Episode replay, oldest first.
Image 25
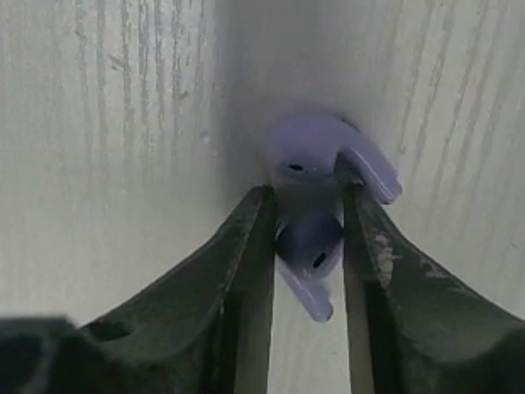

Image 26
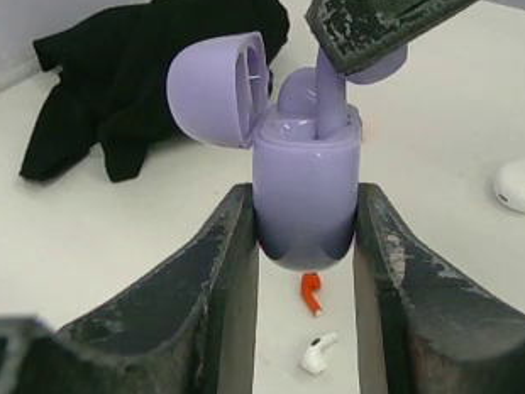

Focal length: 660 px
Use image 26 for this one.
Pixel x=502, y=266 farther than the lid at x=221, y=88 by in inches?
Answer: ~13.1 inches.
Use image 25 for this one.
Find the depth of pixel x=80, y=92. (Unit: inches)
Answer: ~5.3 inches.
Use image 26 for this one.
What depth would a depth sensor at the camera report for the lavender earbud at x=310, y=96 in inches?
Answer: ~4.9 inches.
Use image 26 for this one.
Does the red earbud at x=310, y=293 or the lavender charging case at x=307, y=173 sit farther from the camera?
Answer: The red earbud.
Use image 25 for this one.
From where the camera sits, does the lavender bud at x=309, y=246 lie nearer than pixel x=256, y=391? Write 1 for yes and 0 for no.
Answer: 0
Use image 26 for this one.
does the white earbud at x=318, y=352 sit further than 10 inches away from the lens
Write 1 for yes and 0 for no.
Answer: 1
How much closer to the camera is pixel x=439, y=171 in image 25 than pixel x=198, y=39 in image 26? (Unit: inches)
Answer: 16.6 inches.
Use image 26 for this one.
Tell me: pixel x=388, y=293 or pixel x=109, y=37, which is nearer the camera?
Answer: Pixel x=388, y=293.
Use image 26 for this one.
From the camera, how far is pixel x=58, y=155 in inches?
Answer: ~22.6 inches.
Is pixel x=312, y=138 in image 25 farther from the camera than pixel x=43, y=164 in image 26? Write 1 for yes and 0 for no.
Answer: 0
